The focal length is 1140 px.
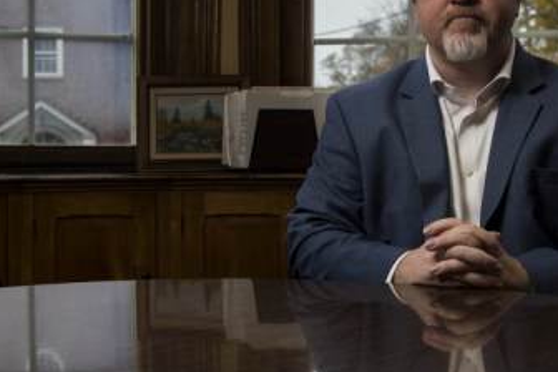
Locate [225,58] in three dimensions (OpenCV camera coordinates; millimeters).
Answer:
(-191, -447, 4023)

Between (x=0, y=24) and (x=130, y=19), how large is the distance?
1.55ft

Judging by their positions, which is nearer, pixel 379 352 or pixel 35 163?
pixel 379 352

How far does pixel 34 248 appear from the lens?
3.28 meters

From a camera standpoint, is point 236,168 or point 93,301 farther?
point 236,168

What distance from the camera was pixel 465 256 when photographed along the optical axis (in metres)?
1.58

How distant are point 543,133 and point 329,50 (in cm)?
222

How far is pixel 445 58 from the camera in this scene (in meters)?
2.14

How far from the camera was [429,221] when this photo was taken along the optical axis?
201 cm

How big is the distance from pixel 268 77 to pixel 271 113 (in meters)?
0.45

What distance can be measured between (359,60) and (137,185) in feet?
3.70

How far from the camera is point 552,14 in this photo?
13.3 ft

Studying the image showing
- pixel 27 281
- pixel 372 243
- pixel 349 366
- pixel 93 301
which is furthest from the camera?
pixel 27 281

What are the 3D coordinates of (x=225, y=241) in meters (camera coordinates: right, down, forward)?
(-0.17, 0.17, 3.49)

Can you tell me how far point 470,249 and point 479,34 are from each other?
2.11ft

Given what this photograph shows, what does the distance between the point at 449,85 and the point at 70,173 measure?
1854mm

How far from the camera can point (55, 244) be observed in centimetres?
333

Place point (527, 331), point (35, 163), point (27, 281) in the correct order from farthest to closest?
point (35, 163) → point (27, 281) → point (527, 331)

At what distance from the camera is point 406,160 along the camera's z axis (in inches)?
81.2

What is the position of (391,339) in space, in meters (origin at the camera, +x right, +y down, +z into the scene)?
(0.11, 0.15, 1.08)

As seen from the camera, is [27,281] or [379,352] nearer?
[379,352]

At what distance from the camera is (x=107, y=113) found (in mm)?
4065

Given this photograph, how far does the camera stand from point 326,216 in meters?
2.07
